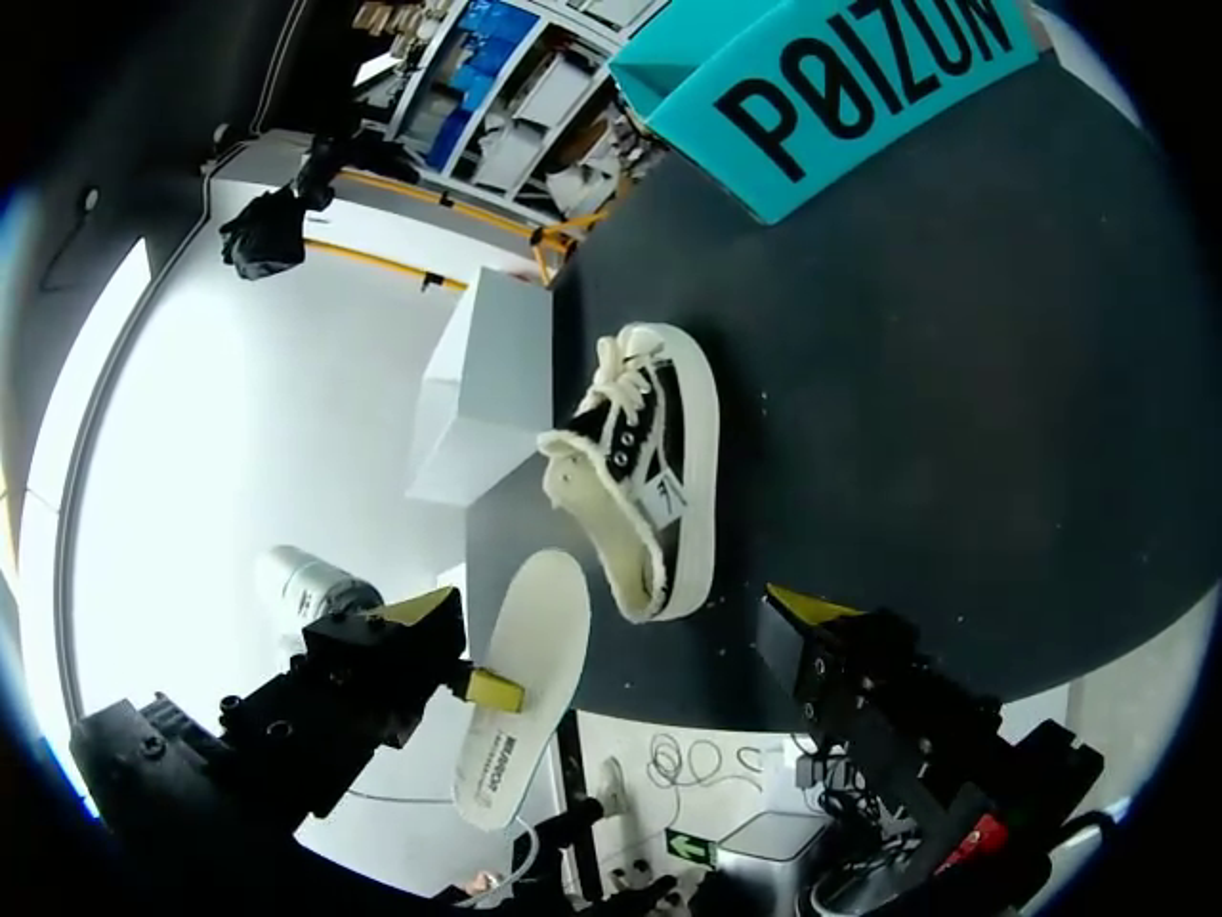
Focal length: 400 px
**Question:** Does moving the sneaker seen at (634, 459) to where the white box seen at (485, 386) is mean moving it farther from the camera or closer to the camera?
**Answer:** farther

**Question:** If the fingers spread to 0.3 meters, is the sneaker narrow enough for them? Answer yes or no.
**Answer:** yes

